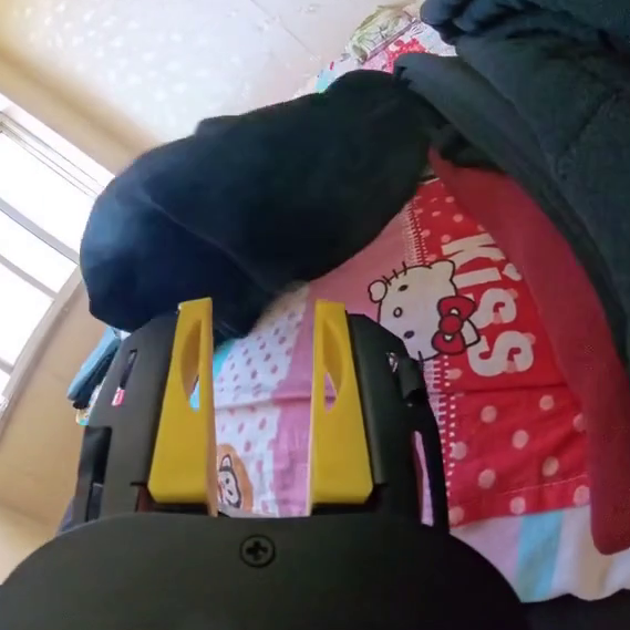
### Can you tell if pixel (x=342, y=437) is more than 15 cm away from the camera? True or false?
false

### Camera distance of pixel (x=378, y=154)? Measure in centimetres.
It's roughly 24.0 cm from the lens.

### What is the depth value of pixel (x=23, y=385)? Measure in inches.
Pixel (x=23, y=385) sits about 42.9 in away.

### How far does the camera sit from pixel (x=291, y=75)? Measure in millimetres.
It's roughly 1215 mm from the lens.

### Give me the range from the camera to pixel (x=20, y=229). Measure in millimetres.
1283 mm.

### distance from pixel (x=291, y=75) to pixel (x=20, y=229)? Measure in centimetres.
They're about 181.2 cm apart.

